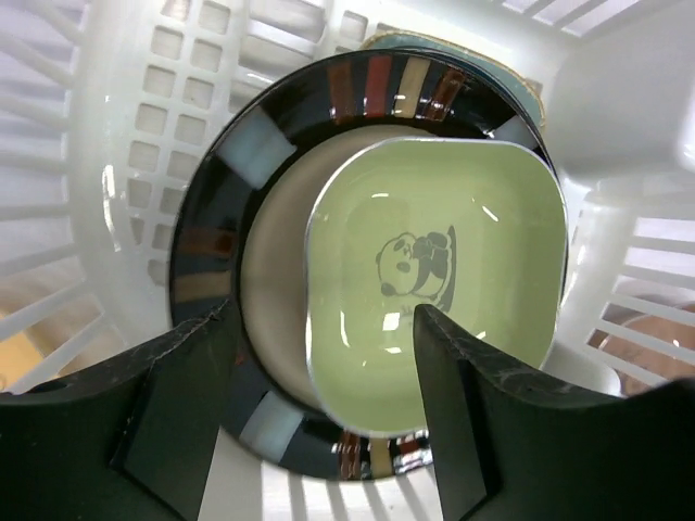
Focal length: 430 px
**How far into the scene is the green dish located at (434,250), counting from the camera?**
about 9.0 in

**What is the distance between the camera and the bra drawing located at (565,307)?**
no bra drawing in view

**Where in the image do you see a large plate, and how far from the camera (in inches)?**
(207,250), 7.4 in

